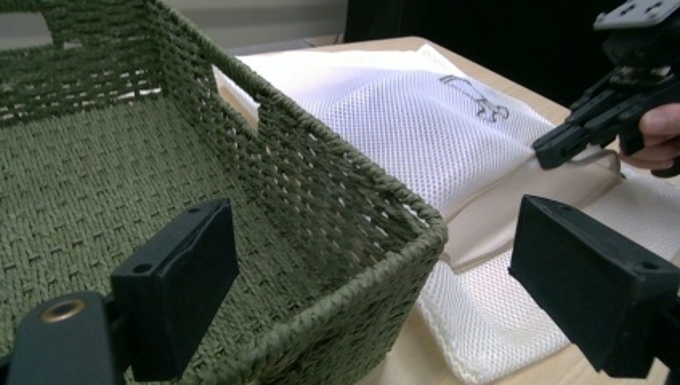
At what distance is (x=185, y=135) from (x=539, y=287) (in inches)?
13.27

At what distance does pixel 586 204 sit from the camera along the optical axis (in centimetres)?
35.0

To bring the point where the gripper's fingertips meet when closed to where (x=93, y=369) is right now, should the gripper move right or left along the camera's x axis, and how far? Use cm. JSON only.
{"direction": "left", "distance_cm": 4.2}

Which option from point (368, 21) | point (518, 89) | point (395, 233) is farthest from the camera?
point (368, 21)

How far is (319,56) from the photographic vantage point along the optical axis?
20.64 inches

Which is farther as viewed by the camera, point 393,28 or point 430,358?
point 393,28

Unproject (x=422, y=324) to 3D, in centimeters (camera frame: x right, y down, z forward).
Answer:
(5.7, 9.1, 23.9)

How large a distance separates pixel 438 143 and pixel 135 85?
0.32m

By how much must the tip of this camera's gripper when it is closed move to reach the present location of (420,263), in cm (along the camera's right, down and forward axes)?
(2.3, 2.1, 2.8)

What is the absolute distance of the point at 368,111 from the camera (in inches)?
12.01

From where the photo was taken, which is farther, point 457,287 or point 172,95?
point 172,95

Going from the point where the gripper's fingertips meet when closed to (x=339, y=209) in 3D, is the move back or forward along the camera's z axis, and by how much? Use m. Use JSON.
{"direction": "forward", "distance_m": 0.079}

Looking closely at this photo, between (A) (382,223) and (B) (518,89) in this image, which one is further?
(B) (518,89)

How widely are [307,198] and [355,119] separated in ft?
0.37

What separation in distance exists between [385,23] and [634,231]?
4.507 feet

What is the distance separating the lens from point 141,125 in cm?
34.6

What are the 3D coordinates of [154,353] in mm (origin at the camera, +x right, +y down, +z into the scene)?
(-34, 30, 64)

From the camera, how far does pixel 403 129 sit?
290 millimetres

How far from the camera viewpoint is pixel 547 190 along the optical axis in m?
0.33

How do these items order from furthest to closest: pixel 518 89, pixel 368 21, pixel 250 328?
pixel 368 21 > pixel 518 89 > pixel 250 328

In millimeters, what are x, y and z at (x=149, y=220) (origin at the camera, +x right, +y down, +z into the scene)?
(-144, 21, 262)

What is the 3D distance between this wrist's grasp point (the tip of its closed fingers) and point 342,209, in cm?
7.7

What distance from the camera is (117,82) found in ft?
1.18

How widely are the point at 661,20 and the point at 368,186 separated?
0.26m

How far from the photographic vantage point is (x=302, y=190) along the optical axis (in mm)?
220

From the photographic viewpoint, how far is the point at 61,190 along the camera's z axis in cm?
27.1

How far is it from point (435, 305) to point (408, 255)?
12.9 cm
